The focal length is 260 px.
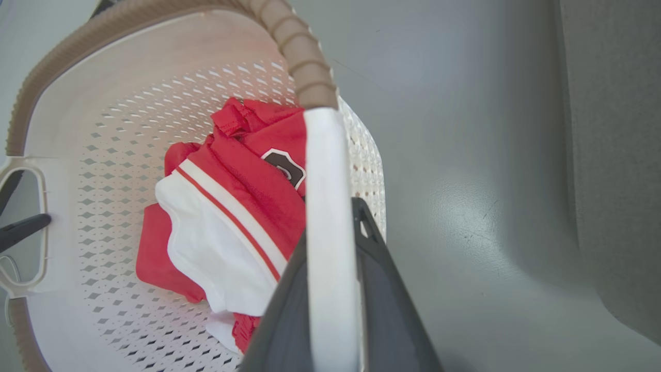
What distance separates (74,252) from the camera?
216 mm

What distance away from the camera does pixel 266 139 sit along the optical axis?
0.177 m

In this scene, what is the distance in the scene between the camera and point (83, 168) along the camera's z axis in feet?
0.714
